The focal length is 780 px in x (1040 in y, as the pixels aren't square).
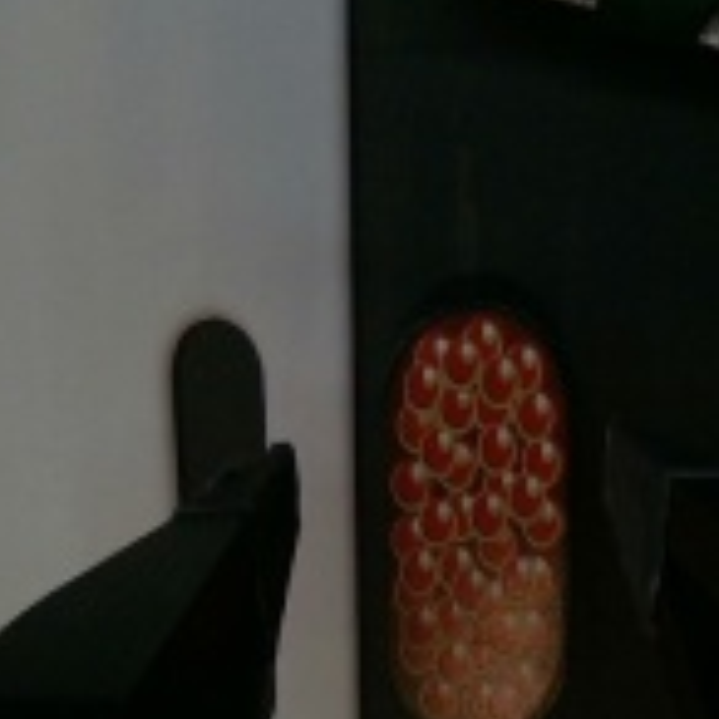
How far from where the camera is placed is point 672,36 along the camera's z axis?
0.503 feet

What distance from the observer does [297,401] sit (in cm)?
19.3

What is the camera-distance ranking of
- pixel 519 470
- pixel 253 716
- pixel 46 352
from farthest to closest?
pixel 46 352 > pixel 519 470 > pixel 253 716

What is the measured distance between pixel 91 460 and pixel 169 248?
0.155ft

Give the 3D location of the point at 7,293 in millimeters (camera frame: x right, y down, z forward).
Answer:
(-88, -12, 201)

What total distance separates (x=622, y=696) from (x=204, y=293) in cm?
12.9

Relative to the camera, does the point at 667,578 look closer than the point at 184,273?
Yes

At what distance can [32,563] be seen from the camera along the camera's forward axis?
209 mm

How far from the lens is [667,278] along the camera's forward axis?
0.174 metres

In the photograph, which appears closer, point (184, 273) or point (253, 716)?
point (253, 716)

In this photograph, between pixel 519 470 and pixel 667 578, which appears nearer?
pixel 667 578

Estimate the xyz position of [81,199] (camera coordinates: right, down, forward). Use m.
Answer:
(-0.068, -0.029, 0.194)

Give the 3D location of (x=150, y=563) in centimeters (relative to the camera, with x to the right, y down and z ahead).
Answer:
(-2.7, 2.0, 10.1)

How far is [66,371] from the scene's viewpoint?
0.201 meters

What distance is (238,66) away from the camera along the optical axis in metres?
0.184

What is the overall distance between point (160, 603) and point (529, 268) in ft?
0.373

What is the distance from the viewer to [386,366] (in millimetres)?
188

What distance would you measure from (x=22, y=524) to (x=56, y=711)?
14.6 cm

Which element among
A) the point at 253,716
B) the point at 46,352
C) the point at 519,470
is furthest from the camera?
the point at 46,352

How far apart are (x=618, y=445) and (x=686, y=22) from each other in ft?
0.215

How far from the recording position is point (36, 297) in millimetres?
200

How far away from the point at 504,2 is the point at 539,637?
10.7cm

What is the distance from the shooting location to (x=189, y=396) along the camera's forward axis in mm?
197
